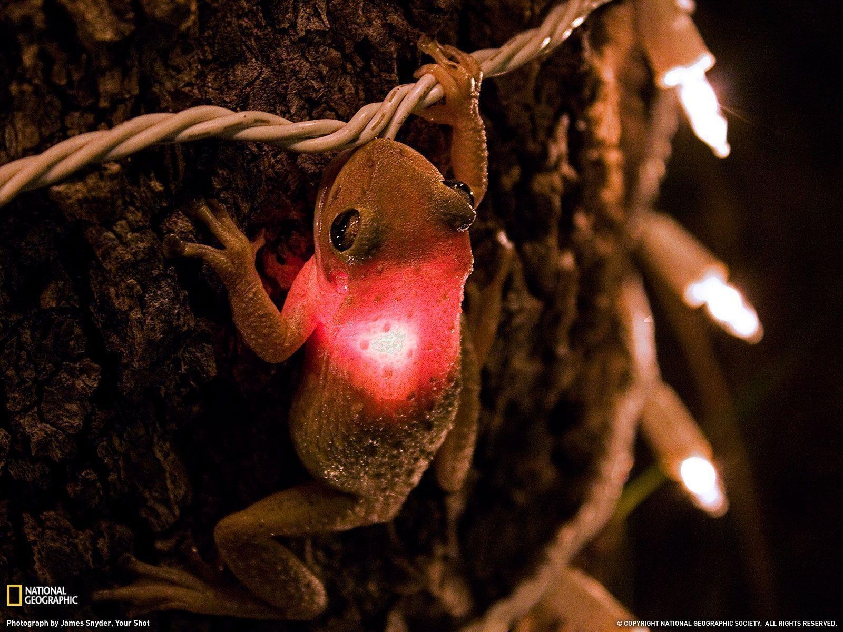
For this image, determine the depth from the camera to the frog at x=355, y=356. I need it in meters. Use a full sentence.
In camera coordinates, the frog at x=355, y=356 has a depth of 0.115 m.
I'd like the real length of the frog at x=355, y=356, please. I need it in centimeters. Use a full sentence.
The overall length of the frog at x=355, y=356 works out to 8.2 cm.
